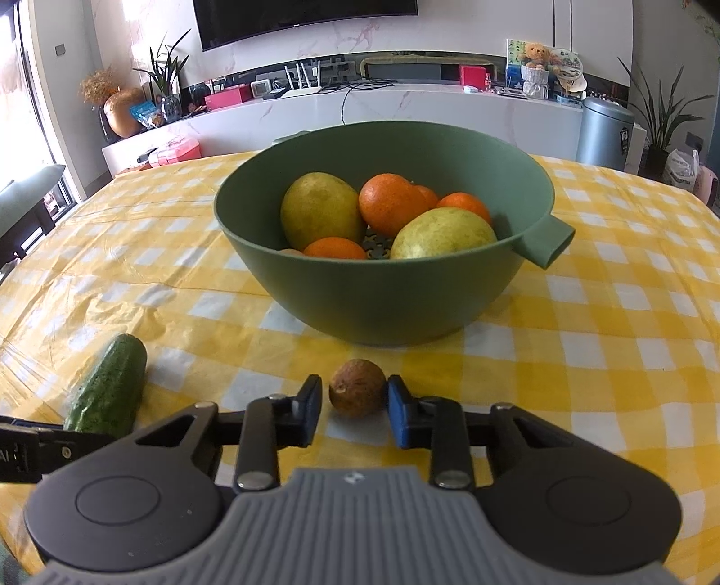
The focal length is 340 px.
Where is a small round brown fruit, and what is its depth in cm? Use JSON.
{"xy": [358, 388], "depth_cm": 13.6}
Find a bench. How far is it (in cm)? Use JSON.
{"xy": [608, 315], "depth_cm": 18.5}
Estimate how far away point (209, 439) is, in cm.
7.6
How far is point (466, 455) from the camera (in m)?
0.065
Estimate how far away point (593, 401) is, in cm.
14.4
